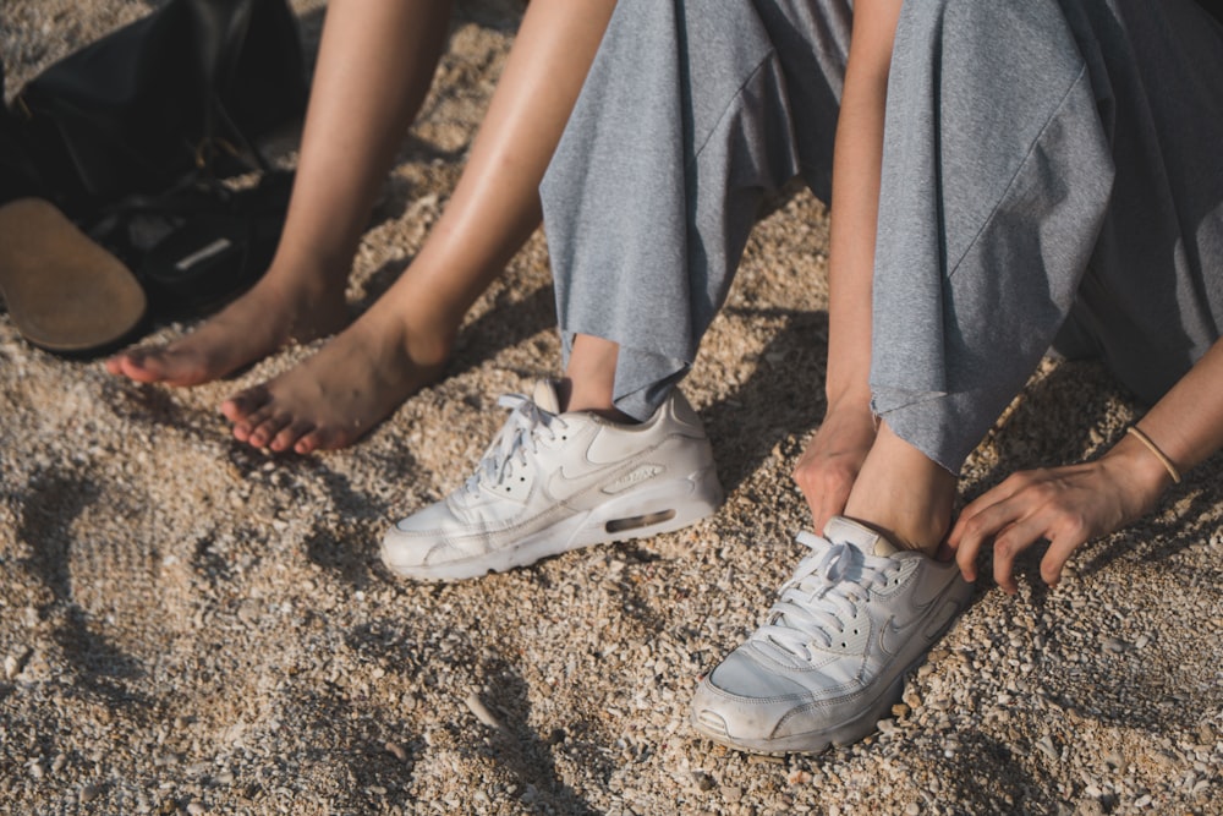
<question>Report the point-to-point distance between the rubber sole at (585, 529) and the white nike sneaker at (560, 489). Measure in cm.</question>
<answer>4cm</answer>
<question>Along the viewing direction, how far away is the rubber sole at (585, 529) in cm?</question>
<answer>139cm</answer>
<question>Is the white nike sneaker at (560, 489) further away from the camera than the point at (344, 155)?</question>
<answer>nope</answer>
